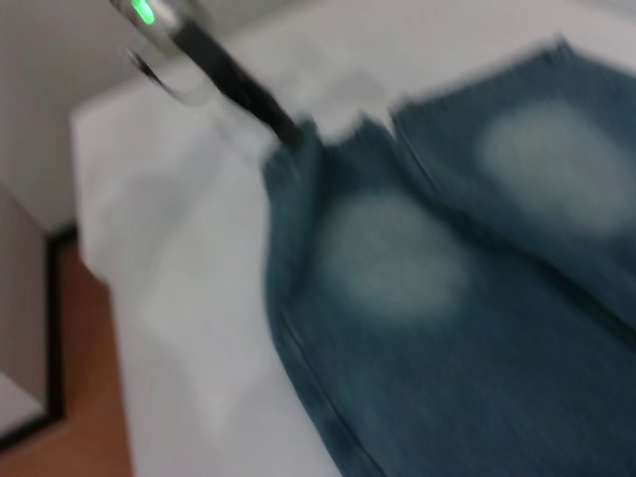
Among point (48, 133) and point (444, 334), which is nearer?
point (444, 334)

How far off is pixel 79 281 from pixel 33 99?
54.1 centimetres

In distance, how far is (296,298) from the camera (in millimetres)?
476

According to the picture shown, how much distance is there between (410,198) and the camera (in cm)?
51.7

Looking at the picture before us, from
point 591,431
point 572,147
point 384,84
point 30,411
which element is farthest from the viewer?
point 30,411

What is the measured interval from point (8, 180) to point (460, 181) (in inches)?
62.66

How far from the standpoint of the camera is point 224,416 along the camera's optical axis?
1.379 ft

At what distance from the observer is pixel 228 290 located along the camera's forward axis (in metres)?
0.513

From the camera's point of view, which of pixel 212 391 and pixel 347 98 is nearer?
pixel 212 391

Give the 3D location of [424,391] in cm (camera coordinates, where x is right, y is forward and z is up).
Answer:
(6.3, 38.0, -9.5)

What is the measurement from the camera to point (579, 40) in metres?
0.614

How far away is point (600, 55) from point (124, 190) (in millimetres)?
524

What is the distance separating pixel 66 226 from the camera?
1859 mm

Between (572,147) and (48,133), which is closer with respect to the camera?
(572,147)

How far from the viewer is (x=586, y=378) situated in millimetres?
352

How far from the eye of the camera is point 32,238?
1812 mm

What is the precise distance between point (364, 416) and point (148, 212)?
0.371 m

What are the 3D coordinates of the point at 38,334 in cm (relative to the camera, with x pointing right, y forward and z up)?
(-74.4, 157.9, -24.6)

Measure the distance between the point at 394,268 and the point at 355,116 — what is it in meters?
0.244

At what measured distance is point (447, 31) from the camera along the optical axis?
2.363ft

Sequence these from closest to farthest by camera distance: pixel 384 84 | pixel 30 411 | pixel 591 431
pixel 591 431 → pixel 384 84 → pixel 30 411

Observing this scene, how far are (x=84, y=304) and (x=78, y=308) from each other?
2.1 cm

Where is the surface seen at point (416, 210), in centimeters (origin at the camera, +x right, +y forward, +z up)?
(7.7, 50.5, 2.5)
